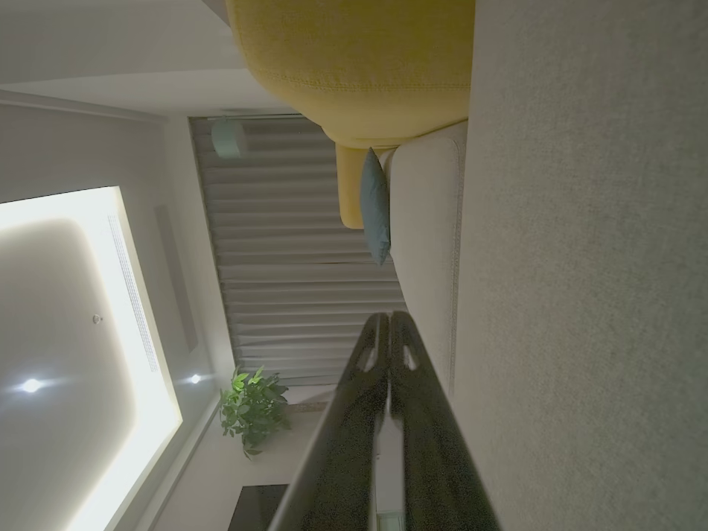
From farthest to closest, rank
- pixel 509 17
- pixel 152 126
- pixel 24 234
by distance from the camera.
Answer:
pixel 152 126
pixel 24 234
pixel 509 17

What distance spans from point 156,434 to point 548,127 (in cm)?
419.0

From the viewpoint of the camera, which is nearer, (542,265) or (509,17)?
(542,265)

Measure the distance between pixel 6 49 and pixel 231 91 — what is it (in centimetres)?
102.8

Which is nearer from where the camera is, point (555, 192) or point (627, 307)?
point (627, 307)

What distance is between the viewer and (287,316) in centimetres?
426.1

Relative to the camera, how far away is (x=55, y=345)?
101.64 inches

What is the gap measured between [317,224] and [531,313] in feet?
12.505

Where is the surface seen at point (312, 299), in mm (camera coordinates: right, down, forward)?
(-469, 393, 4196)

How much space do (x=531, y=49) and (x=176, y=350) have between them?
4.134m

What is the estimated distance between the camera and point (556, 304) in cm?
19.8

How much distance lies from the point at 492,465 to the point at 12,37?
252.2 cm

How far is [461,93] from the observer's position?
538 mm

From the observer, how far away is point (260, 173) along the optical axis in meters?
3.863

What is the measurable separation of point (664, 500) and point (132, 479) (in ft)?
12.645

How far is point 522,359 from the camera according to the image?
239mm

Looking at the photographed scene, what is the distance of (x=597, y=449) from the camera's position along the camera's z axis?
0.539ft

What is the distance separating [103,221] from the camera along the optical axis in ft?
10.216

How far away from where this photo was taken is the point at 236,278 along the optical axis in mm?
4166

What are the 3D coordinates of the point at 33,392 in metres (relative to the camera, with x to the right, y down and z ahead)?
(-2.048, 0.815, 2.387)

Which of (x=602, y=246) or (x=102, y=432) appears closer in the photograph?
(x=602, y=246)

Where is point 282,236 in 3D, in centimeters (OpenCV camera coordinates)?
(-75.5, -30.3, 402.4)

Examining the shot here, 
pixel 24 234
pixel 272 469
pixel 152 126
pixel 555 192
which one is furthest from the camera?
pixel 152 126
